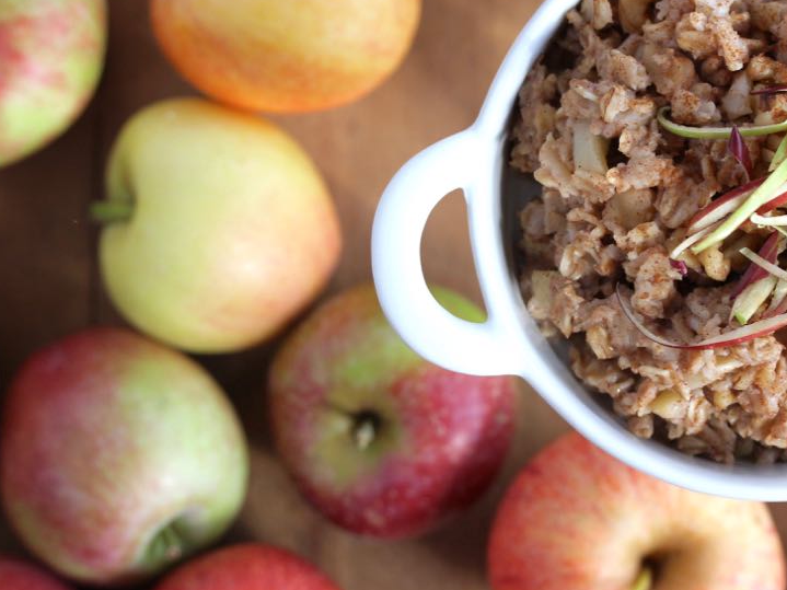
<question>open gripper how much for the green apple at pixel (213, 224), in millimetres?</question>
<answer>approximately 61 millimetres</answer>
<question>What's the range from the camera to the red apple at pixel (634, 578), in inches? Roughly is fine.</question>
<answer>approximately 17 inches</answer>
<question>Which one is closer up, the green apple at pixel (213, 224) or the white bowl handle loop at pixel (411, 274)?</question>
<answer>the white bowl handle loop</answer>
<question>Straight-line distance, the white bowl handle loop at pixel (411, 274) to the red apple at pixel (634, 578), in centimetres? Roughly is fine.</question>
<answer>approximately 13 centimetres</answer>
